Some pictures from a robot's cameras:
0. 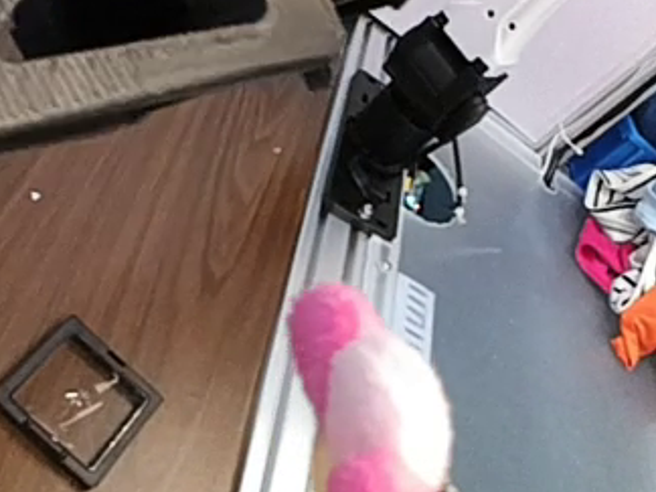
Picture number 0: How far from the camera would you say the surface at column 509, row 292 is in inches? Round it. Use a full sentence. In camera coordinates, the surface at column 509, row 292 has a depth of 25 inches.
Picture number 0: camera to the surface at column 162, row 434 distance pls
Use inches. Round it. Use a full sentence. The distance between the camera and the surface at column 162, row 434 comes out to 15 inches.
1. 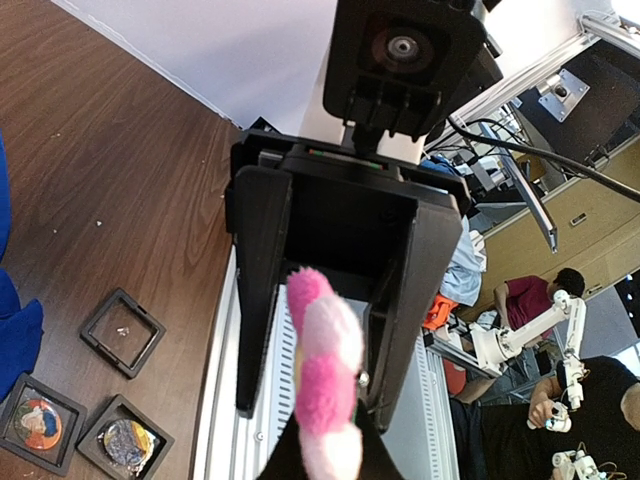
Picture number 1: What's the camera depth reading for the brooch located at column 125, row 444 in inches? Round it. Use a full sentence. The range from the camera to the brooch located at column 125, row 444 is 9 inches.
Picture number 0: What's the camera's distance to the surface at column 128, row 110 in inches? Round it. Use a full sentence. In camera coordinates, the surface at column 128, row 110 has a depth of 4 inches.
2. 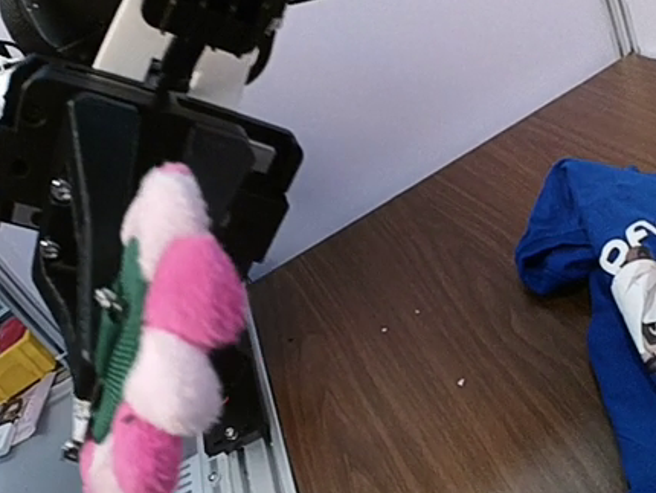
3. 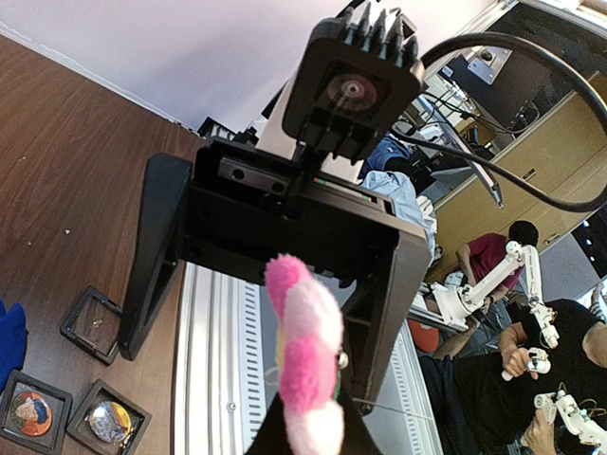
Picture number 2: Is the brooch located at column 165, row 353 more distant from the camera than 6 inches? no
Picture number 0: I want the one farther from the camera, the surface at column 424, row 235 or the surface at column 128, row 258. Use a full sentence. Of the pair the surface at column 424, row 235 and the surface at column 128, row 258, the one farther out is the surface at column 424, row 235.
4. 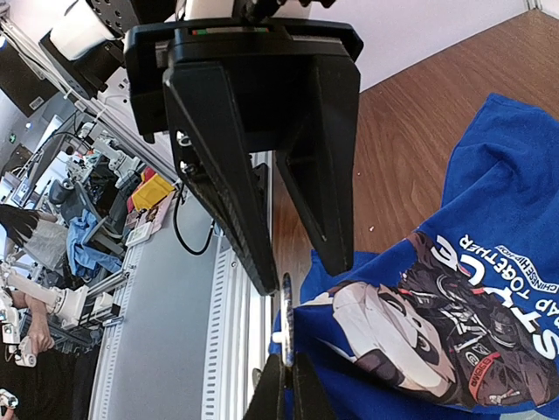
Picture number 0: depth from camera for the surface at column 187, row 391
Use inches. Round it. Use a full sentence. Along the camera's viewing axis, the surface at column 187, row 391 is 16 inches out.
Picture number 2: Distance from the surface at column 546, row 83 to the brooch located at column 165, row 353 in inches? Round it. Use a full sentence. The distance separating the brooch located at column 165, row 353 and the surface at column 546, row 83 is roughly 30 inches.
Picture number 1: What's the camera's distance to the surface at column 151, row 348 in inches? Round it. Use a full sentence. The estimated depth of the surface at column 151, row 348 from the camera is 12 inches.
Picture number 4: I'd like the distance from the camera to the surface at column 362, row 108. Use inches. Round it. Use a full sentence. From the lens, the surface at column 362, row 108 is about 21 inches away.
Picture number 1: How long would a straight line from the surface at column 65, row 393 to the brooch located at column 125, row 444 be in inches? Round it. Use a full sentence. Between the surface at column 65, row 393 and the brooch located at column 125, row 444, the distance is 3 inches.
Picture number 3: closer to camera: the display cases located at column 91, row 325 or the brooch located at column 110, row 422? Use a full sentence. Between the display cases located at column 91, row 325 and the brooch located at column 110, row 422, the lens is nearest to the brooch.
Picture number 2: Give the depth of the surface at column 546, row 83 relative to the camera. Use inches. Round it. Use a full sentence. Looking through the camera, the surface at column 546, row 83 is about 28 inches away.
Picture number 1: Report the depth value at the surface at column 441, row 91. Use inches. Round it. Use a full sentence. The camera is separated from the surface at column 441, row 91 by 3 inches.
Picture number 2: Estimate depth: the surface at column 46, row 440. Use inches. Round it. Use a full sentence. The surface at column 46, row 440 has a depth from the camera of 24 inches.
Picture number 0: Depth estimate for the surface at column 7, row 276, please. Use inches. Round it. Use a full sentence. Relative to the camera, the surface at column 7, row 276 sits at a depth of 14 inches.
